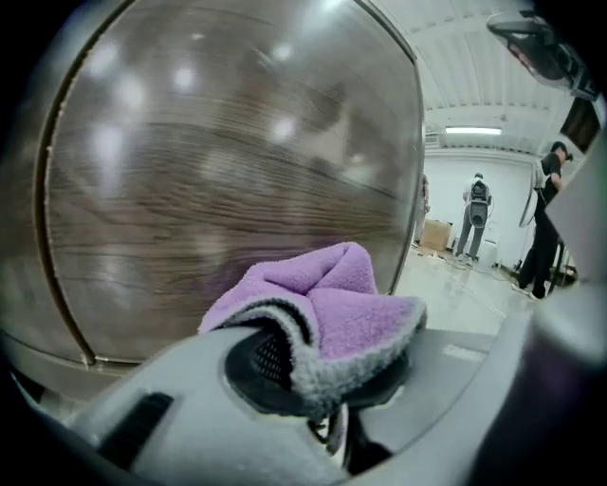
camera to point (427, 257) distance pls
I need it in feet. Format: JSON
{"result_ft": 5.5}
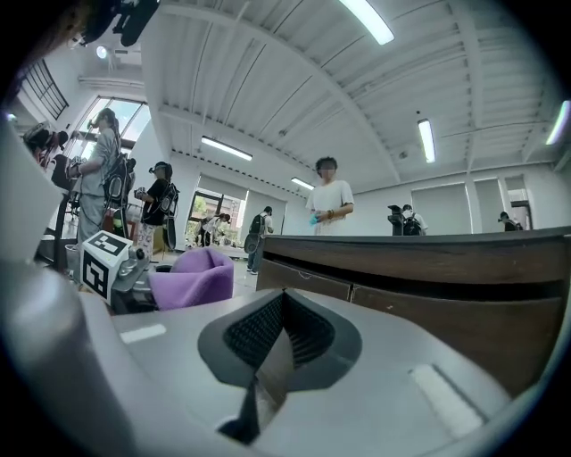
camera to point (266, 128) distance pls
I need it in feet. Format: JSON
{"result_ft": 8.0}
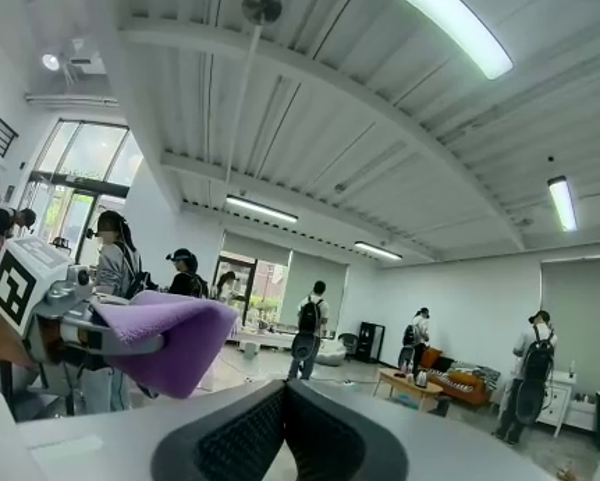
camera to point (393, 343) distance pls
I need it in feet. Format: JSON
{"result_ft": 15.5}
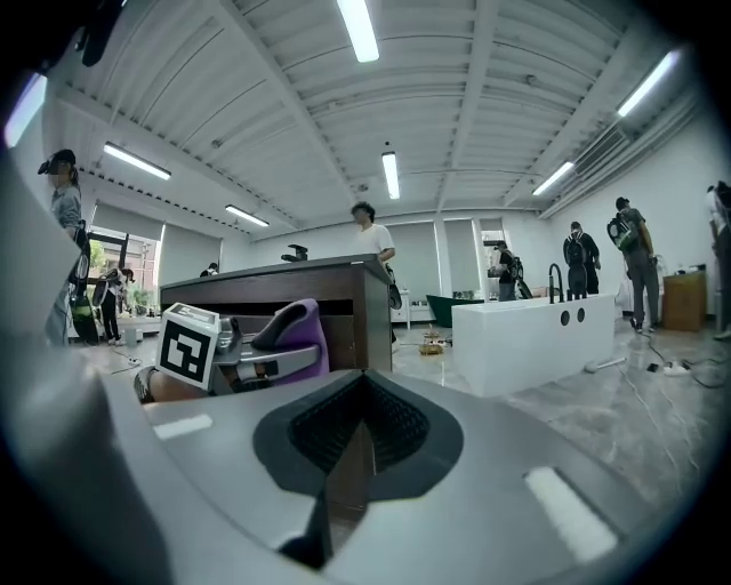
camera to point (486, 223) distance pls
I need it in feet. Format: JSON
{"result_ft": 12.6}
